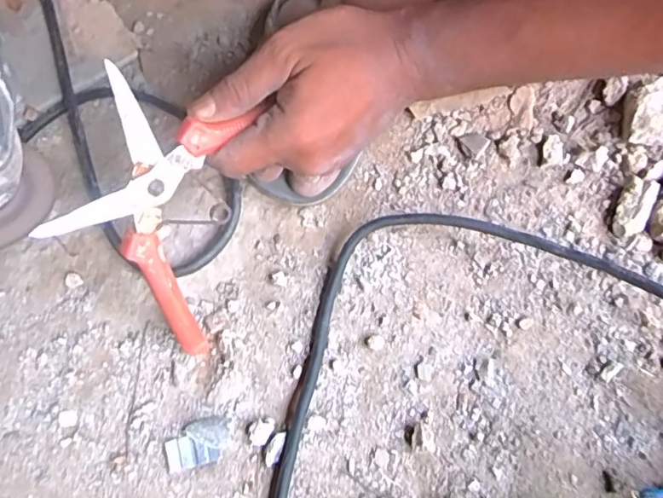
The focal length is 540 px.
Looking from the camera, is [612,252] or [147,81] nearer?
[612,252]

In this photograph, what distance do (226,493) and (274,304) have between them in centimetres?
11.7

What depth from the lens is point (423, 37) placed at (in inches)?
10.95

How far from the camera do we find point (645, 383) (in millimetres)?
330

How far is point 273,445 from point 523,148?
266 millimetres

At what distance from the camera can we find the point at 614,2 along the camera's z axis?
0.23 metres

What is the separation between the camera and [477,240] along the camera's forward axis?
36.7 centimetres

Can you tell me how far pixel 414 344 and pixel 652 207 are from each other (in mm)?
184

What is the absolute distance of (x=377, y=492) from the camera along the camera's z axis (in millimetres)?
318

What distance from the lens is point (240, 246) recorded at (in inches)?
14.60

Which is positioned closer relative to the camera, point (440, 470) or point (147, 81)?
point (440, 470)

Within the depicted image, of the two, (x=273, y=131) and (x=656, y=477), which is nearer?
(x=273, y=131)

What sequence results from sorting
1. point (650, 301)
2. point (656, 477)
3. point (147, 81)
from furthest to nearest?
point (147, 81), point (650, 301), point (656, 477)

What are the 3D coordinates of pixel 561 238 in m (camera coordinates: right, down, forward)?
(0.156, -0.007, 0.367)

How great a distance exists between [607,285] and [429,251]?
117 mm

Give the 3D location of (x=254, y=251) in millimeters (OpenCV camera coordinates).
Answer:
(-53, 2, 370)

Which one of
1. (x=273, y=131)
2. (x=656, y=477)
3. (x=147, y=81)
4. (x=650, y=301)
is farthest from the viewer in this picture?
(x=147, y=81)

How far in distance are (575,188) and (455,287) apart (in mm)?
114

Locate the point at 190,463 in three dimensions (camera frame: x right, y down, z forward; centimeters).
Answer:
(-8.5, 13.0, 32.6)

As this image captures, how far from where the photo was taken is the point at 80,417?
13.29 inches

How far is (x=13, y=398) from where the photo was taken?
342 mm

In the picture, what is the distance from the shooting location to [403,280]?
1.184 feet

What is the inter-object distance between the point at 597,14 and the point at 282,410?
270 mm
